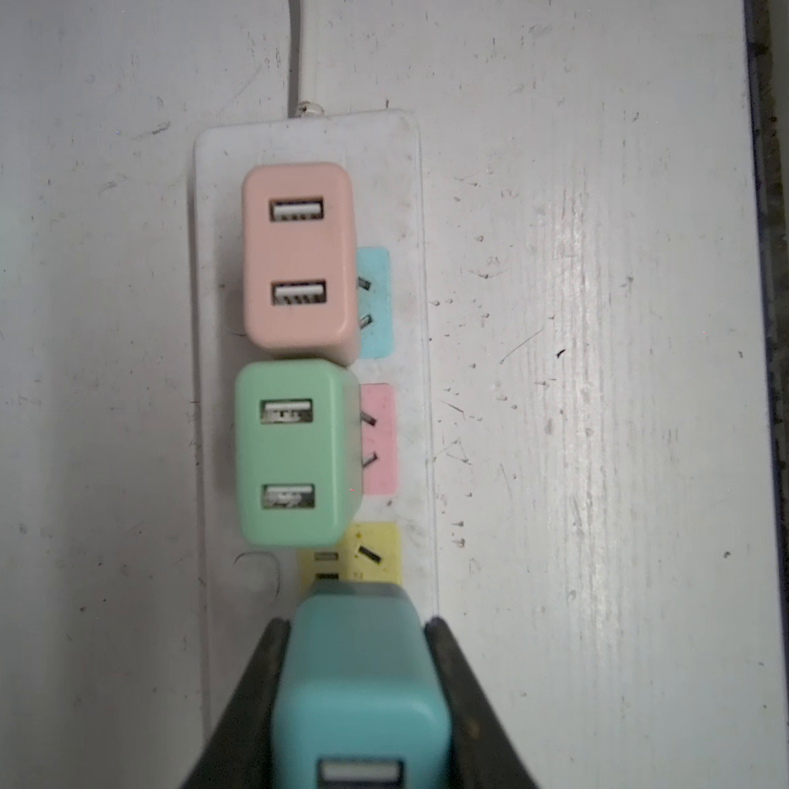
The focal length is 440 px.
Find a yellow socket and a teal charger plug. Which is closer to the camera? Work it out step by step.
Yellow socket: at (373, 555), depth ~ 14.5 cm
Teal charger plug: at (359, 676), depth ~ 6.7 cm
Comparison: 6.7 < 14.5
Answer: teal charger plug
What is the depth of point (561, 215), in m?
0.170
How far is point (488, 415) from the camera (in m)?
0.171
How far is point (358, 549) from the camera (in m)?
0.145
